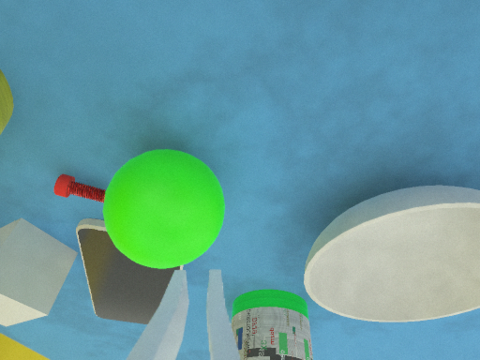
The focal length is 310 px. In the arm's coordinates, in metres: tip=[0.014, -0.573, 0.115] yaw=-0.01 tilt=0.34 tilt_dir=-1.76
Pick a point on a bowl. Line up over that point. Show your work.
Bowl: at (400, 257)
Where the gripper would land: (208, 227)
Gap right in the image ≈ 0.122 m
Gap up in the image ≈ -0.079 m
Image right, in the arm's axes = (cos(yaw), sin(yaw)) = (cos(-0.01), sin(-0.01)) = (1.000, -0.010)
Image up, in the arm's axes = (-sin(yaw), cos(yaw)) = (0.010, 1.000)
Move = gap right × image right + gap up × image up = 0.122 × (1.000, -0.010) + (-0.079) × (0.010, 1.000) = (0.121, -0.080) m
Target = tip + move = (0.014, -0.573) + (0.121, -0.080) = (0.135, -0.653) m
Distance to move = √(0.121² + (-0.080)²) = 0.145 m
Lined up already (within 0.02 m)? 0.145 ≥ 0.02, so no
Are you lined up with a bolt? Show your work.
Bolt: at (77, 188)
Where the gripper would land: (208, 227)
Gap right in the image ≈ -0.079 m
Gap up in the image ≈ -0.016 m, ignoring height (the point only appears above the landing spot because of the viewpoint)
Image right, in the arm's axes = (cos(yaw), sin(yaw)) = (cos(-0.01), sin(-0.01)) = (1.000, -0.010)
Image up, in the arm's axes = (-sin(yaw), cos(yaw)) = (0.010, 1.000)
Move = gap right × image right + gap up × image up = -0.079 × (1.000, -0.010) + (-0.016) × (0.010, 1.000) = (-0.079, -0.015) m
Target = tip + move = (0.014, -0.573) + (-0.079, -0.015) = (-0.065, -0.588) m
Distance to move = √((-0.079)² + (-0.015)²) = 0.080 m
Lined up (within 0.02 m)? 0.080 ≥ 0.02, so no
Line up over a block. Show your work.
Block: at (30, 271)
Where the gripper would land: (208, 227)
Gap right in the image ≈ -0.124 m
Gap up in the image ≈ -0.074 m
Image right, in the arm's axes = (cos(yaw), sin(yaw)) = (cos(-0.01), sin(-0.01)) = (1.000, -0.010)
Image up, in the arm's axes = (-sin(yaw), cos(yaw)) = (0.010, 1.000)
Move = gap right × image right + gap up × image up = -0.124 × (1.000, -0.010) + (-0.074) × (0.010, 1.000) = (-0.125, -0.073) m
Target = tip + move = (0.014, -0.573) + (-0.125, -0.073) = (-0.111, -0.646) m
Distance to move = √((-0.125)² + (-0.073)²) = 0.145 m
Lined up already (within 0.02 m)? 0.145 ≥ 0.02, so no
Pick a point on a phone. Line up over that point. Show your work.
Phone: at (119, 277)
Where the gripper would land: (208, 227)
Gap right in the image ≈ -0.083 m
Gap up in the image ≈ -0.116 m
Image right, in the arm's axes = (cos(yaw), sin(yaw)) = (cos(-0.01), sin(-0.01)) = (1.000, -0.010)
Image up, in the arm's axes = (-sin(yaw), cos(yaw)) = (0.010, 1.000)
Move = gap right × image right + gap up × image up = -0.083 × (1.000, -0.010) + (-0.116) × (0.010, 1.000) = (-0.084, -0.115) m
Target = tip + move = (0.014, -0.573) + (-0.084, -0.115) = (-0.070, -0.688) m
Distance to move = √((-0.084)² + (-0.115)²) = 0.142 m
Lined up already (within 0.02 m)? 0.142 ≥ 0.02, so no
